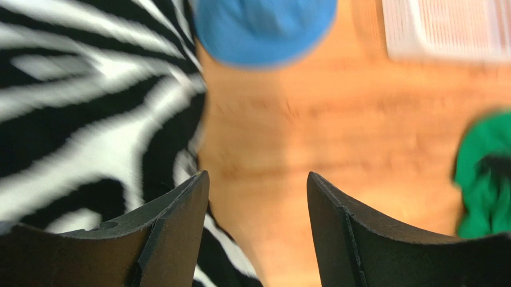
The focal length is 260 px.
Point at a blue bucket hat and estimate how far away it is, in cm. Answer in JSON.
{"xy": [256, 33], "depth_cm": 37.8}
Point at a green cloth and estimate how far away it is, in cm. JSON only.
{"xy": [485, 186], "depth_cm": 50.1}
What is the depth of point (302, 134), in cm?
42.8
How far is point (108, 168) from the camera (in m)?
0.222
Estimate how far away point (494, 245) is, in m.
0.035
